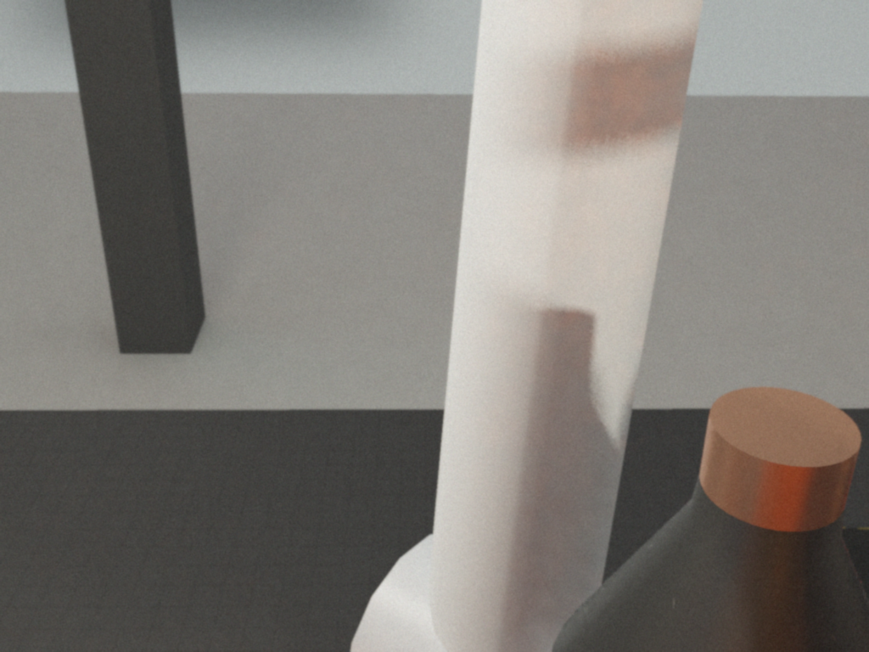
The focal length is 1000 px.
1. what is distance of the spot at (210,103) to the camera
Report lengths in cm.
roughly 444.9 centimeters
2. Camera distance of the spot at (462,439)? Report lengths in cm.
roughly 35.6 centimeters
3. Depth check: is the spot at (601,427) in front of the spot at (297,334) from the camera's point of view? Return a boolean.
true
